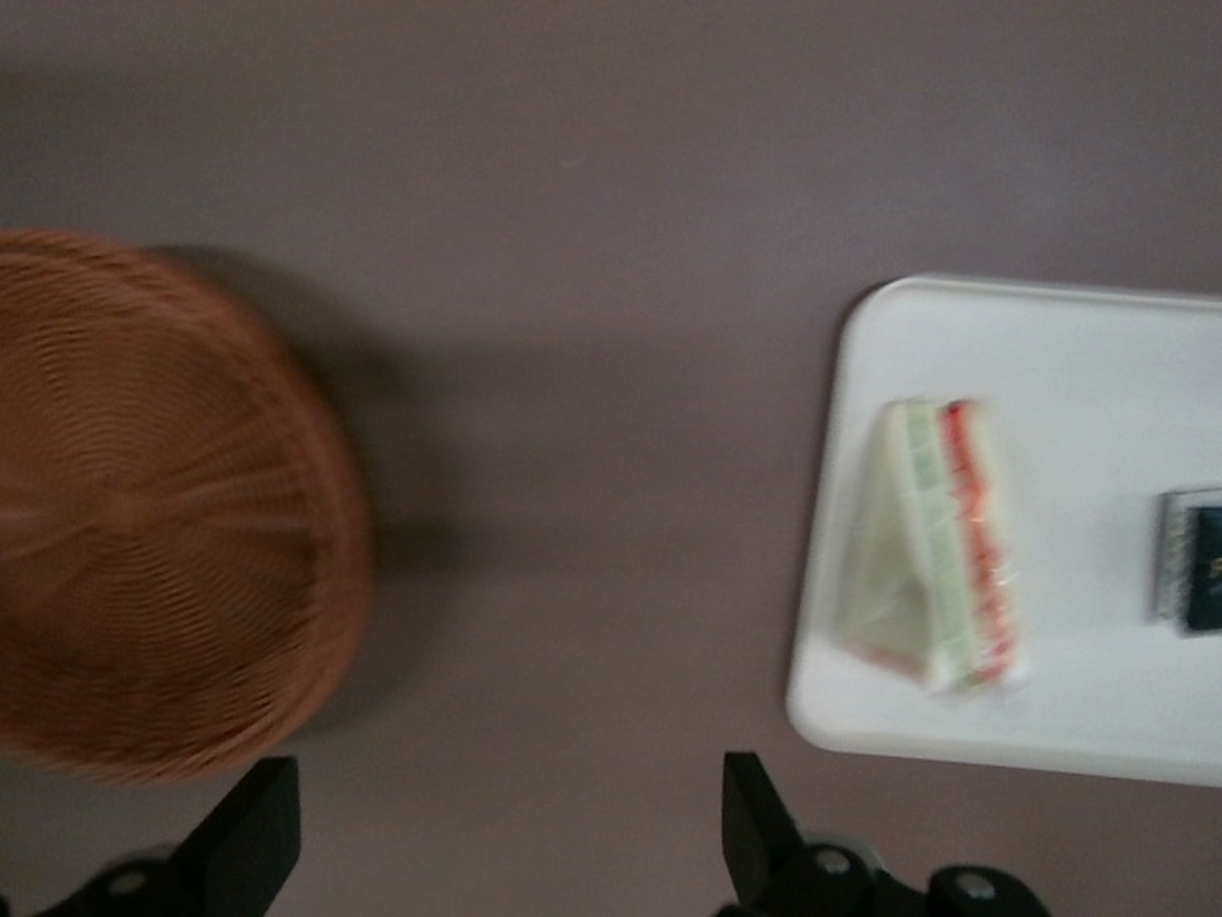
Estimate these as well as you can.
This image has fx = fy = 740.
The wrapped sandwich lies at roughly 41 cm from the camera.
